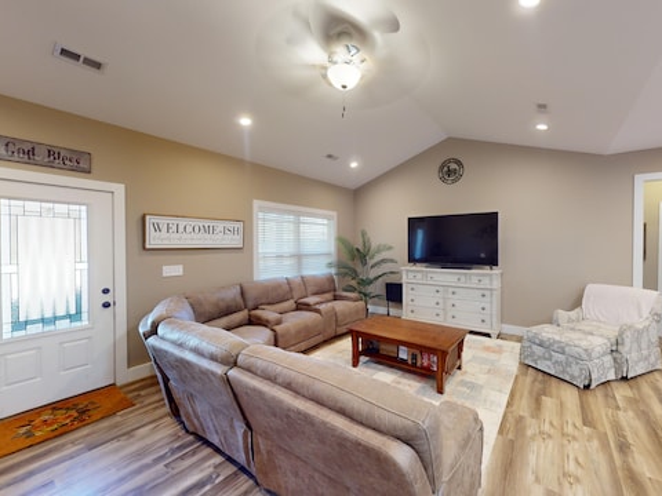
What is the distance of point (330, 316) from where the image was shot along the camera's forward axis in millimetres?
4206

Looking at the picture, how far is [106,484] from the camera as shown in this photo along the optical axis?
198cm

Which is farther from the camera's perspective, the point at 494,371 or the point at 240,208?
the point at 240,208

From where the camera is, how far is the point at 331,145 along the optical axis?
433 centimetres

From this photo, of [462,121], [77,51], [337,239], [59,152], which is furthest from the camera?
[337,239]

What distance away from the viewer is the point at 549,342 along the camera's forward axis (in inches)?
116

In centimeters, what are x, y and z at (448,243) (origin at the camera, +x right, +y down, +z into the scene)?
(194, -8, 463)

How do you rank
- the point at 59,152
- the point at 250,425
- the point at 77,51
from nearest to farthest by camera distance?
the point at 250,425, the point at 77,51, the point at 59,152

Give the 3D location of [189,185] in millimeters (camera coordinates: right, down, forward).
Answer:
(-1641, -748, 3805)

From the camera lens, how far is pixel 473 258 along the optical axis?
172 inches

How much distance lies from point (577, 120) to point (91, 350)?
544cm

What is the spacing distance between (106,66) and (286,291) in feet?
10.1

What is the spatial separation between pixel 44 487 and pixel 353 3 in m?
3.59

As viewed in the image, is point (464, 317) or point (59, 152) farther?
point (464, 317)

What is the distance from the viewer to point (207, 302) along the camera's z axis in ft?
11.8

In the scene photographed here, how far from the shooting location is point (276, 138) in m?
3.94

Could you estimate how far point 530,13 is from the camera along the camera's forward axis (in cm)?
173

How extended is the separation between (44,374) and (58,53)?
2.61 meters

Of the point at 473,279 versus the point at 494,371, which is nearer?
the point at 494,371

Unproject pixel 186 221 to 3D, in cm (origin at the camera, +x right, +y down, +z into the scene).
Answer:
(-165, -32, 376)

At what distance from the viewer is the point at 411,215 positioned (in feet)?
17.6

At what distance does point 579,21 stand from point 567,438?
283cm

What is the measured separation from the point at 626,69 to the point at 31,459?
5.01 metres
